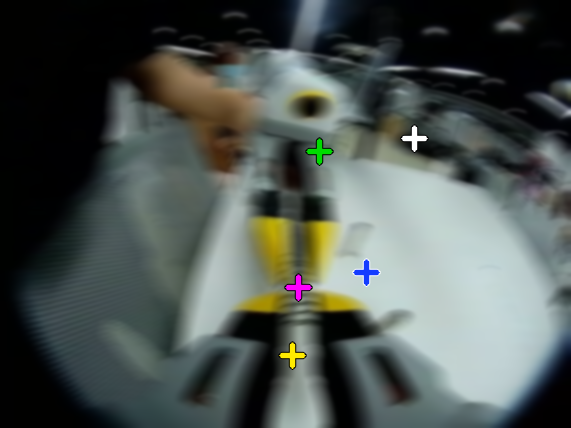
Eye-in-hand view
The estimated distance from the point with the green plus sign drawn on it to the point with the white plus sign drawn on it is 5221 mm.
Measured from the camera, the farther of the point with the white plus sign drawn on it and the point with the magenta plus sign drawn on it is the point with the white plus sign drawn on it.
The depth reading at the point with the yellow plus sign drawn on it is 149 mm.
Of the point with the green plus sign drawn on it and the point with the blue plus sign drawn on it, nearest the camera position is the point with the green plus sign drawn on it.
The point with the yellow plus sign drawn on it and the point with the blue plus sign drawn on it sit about 154 mm from each other.
